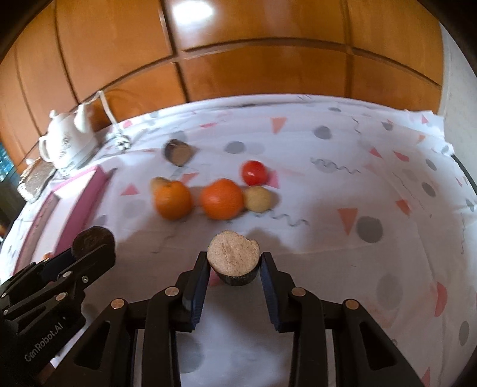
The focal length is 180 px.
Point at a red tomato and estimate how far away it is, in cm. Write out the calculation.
Position in the image: (254, 172)
Edge pixels: (241, 174), (267, 171)
Apparent size = √((267 - 241)² + (174 - 171)²) = 26 px
Physical size ≈ 2.7 cm
Depth = focal length × physical size / apparent size = 180 × 2.7 / 26 = 18.7 cm
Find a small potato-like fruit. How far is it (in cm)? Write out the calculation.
Position in the image: (257, 198)
Edge pixels: (244, 199), (272, 199)
Apparent size = 272 - 244 = 28 px
Physical size ≈ 2.5 cm
Depth = focal length × physical size / apparent size = 180 × 2.5 / 28 = 16.1 cm
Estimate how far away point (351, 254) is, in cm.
12.7
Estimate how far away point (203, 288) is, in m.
0.092
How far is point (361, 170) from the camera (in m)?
0.192
